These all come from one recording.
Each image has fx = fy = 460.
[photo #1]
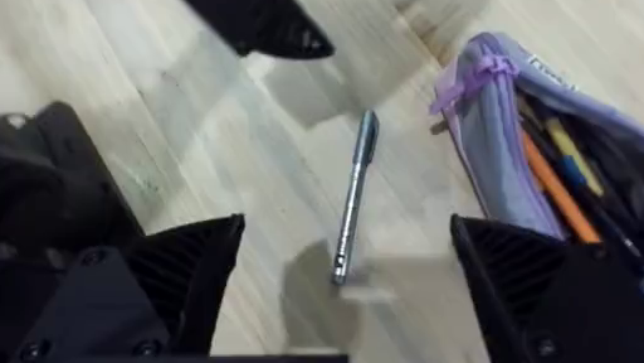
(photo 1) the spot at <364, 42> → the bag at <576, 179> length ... 8.0 inches
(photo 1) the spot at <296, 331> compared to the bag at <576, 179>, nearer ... The bag at <576, 179>
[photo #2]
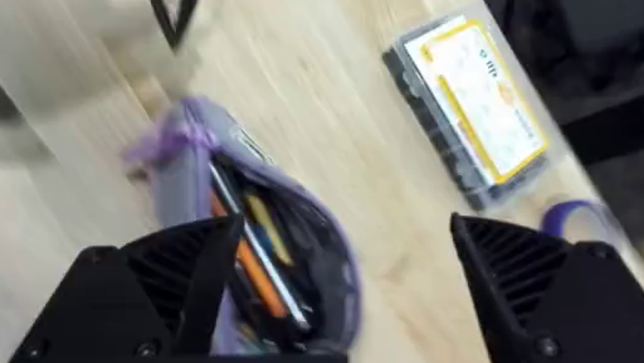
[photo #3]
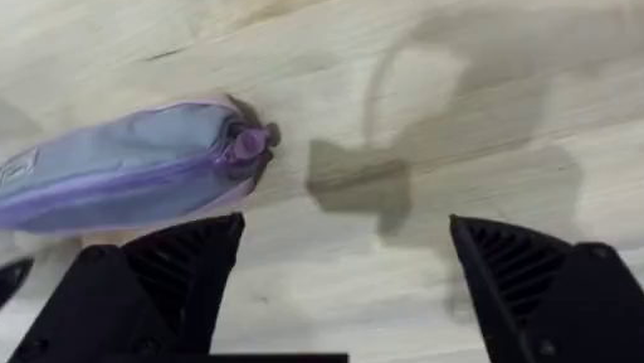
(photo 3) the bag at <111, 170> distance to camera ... 11.7 inches
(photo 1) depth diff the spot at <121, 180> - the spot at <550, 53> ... 2.2 inches
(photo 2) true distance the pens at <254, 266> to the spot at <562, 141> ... 15.3 inches
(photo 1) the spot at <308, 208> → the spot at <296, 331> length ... 4.0 inches
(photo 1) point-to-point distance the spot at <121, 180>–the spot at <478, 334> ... 13.1 inches
